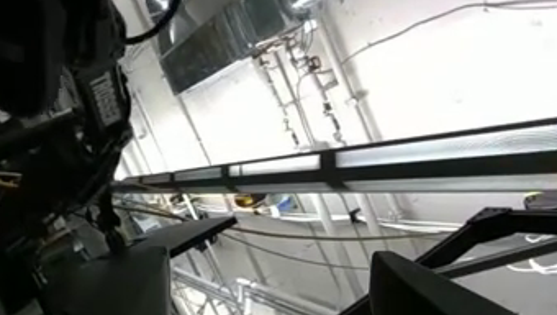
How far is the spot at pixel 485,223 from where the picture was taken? 3.5 feet.
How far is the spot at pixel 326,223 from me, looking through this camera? 12.6 feet.
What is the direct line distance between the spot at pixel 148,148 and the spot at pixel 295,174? 9.8 feet.
